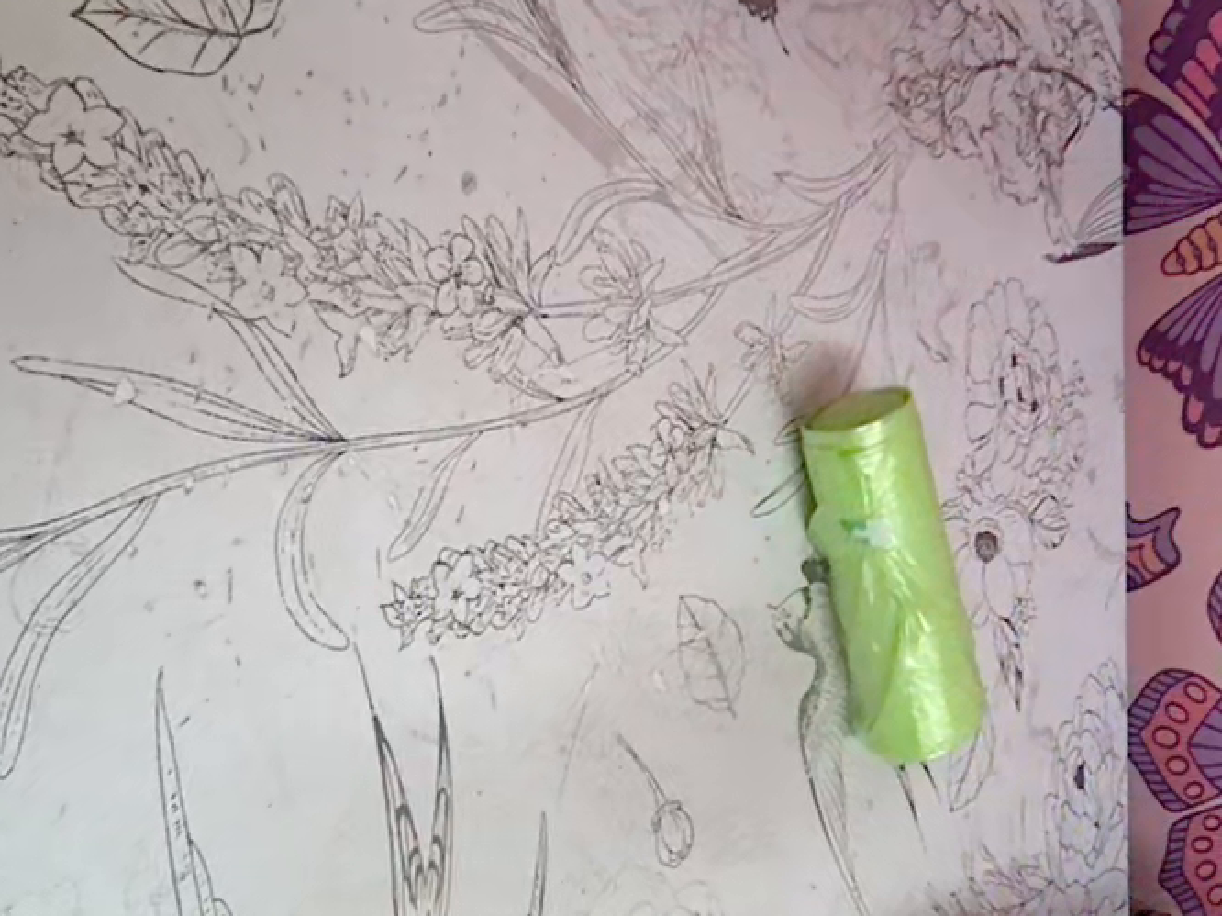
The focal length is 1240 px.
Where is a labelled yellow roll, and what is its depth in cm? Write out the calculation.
Position in the image: (881, 525)
Edges: (852, 396), (929, 761)
Size in pixels = sqrt((929 - 852)^2 + (761 - 396)^2) = 373 px
Real size: about 14.0 cm
Distance from the camera = focal length * real size / size in pixels = 1240 * 14.0 / 373 = 46.5 cm
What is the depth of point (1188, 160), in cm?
77.3
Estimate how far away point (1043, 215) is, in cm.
66.2
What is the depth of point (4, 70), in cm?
27.0
